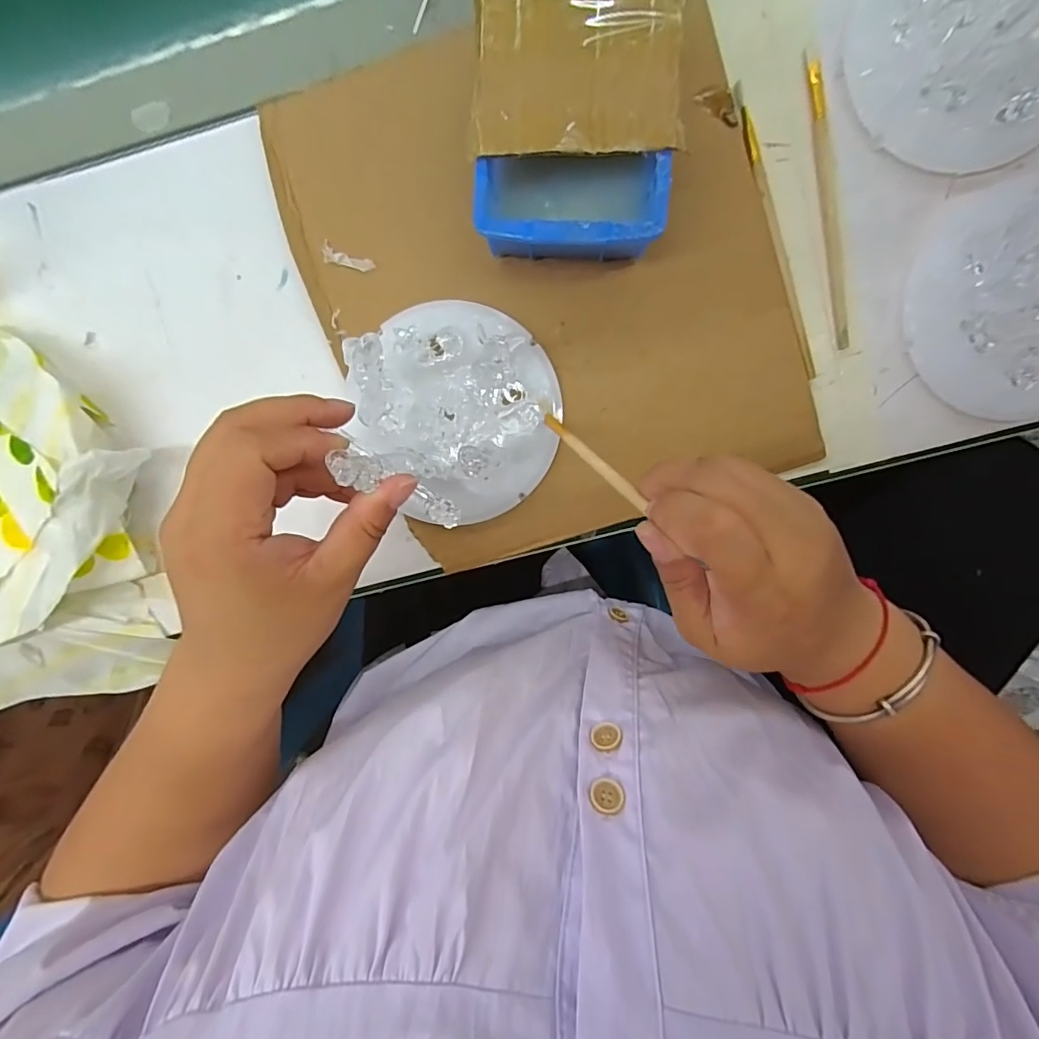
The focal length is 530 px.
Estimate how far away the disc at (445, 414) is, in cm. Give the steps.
Edges: (347, 395), (562, 396)
Actual span parallel to the image plane ≈ 12.6 cm
Span in pixels = √((562 − 347)² + (396 − 395)²) = 215 px
Distance = focal length × actual span / span in pixels = 530 × 12.6 / 215 = 31.1 cm
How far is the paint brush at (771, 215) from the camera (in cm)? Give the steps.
Edges: (736, 82), (811, 378)
Actual span parallel to the image plane ≈ 17.6 cm
Span in pixels = √((811 − 736)² + (378 − 82)²) = 305 px
Distance = focal length × actual span / span in pixels = 530 × 17.6 / 305 = 30.6 cm
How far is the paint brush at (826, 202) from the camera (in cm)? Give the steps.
Edges: (811, 56), (845, 350)
Actual span parallel to the image plane ≈ 17.0 cm
Span in pixels = √((845 − 811)² + (350 − 56)²) = 296 px
Distance = focal length × actual span / span in pixels = 530 × 17.0 / 296 = 30.4 cm
